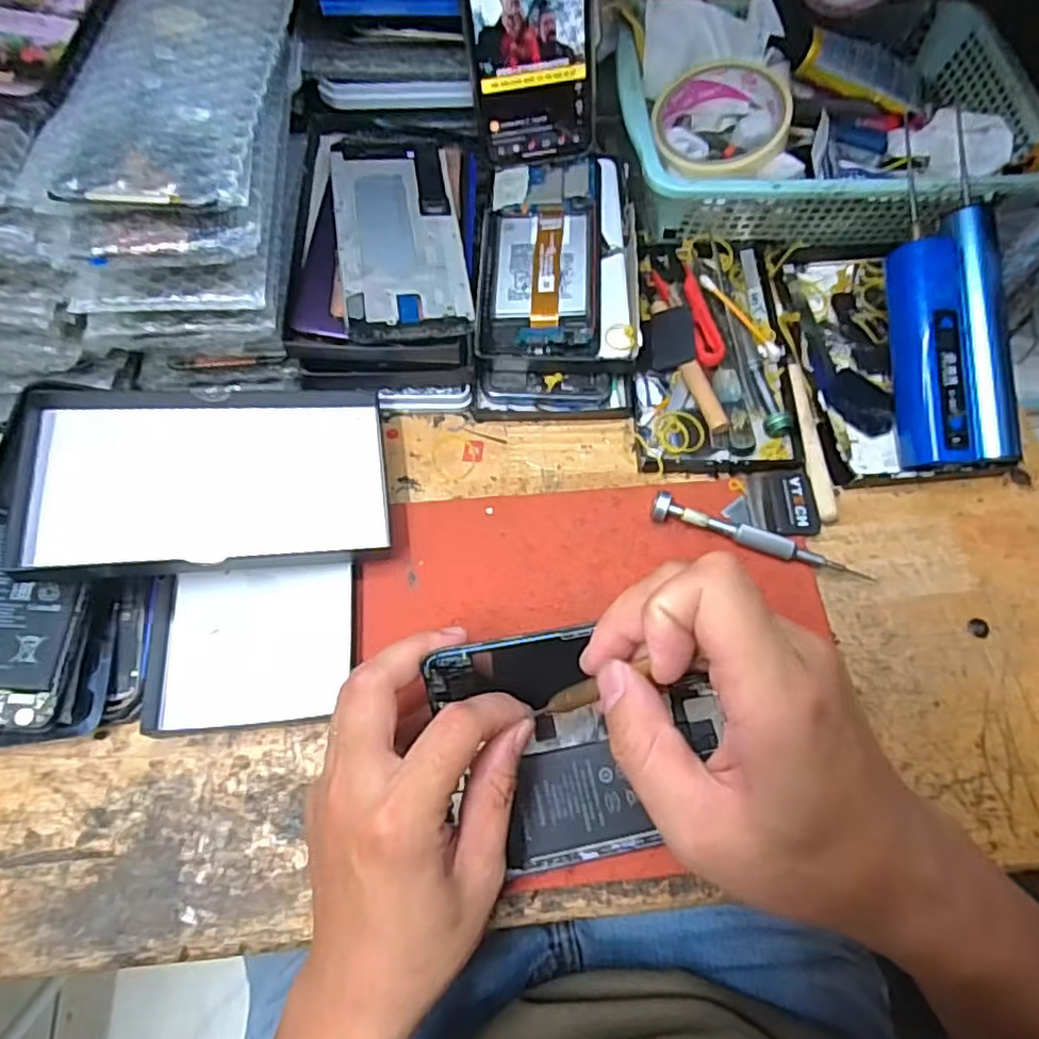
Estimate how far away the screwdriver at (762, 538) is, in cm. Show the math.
Edge pixels: (652, 508), (872, 577)
True size across the line of sight ≈ 13.0 cm
Size in pixels = sqrt((872 - 652)^2 + (577 - 508)^2) = 231 px
Focal length ≈ 690 px
Distance = focal length * true size / size in pixels = 690 * 13.0 / 231 = 38.8 cm
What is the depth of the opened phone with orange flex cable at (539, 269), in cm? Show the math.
Edge pixels: (545, 163), (539, 357)
True size across the line of sight ≈ 12.7 cm
Size in pixels = sqrt((545 - 539)^2 + (357 - 163)^2) = 194 px
Distance = focal length * true size / size in pixels = 690 * 12.7 / 194 = 45.2 cm
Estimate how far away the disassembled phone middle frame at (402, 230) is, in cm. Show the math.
Edge pixels: (402, 145), (402, 339)
True size across the line of sight ≈ 11.5 cm
Size in pixels = 339 - 145 = 194 px
Distance = focal length * true size / size in pixels = 690 * 11.5 / 194 = 40.9 cm
